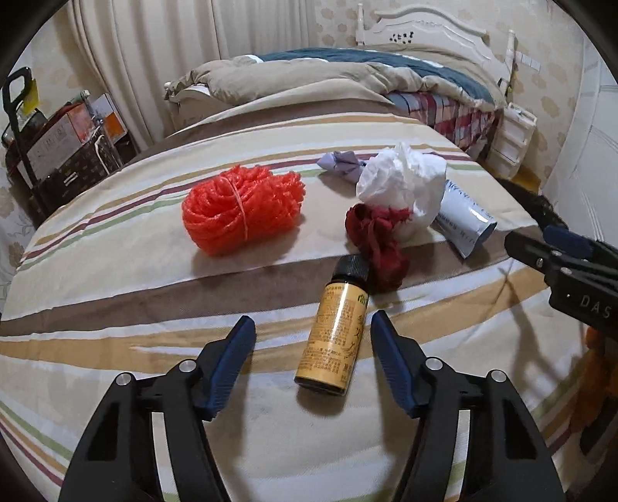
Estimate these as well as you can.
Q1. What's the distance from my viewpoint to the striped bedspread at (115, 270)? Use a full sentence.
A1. The distance from the camera to the striped bedspread at (115, 270) comes out to 15.2 cm.

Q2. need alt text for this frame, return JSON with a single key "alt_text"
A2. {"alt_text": "Black gripper fingers on either side of a small bottle on a striped cloth, with crumpled items behind it and a bed in the background."}

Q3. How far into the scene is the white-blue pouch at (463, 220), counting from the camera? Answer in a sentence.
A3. The white-blue pouch at (463, 220) has a depth from the camera of 13.7 cm.

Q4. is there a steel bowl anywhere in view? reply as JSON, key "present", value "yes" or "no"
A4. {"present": "no"}

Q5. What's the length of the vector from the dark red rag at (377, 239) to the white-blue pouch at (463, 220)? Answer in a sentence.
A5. The real-world distance between the dark red rag at (377, 239) and the white-blue pouch at (463, 220) is approximately 7.3 cm.

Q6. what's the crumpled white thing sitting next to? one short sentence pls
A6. It's next to a crumpled dark red piece and a white and blue tube.

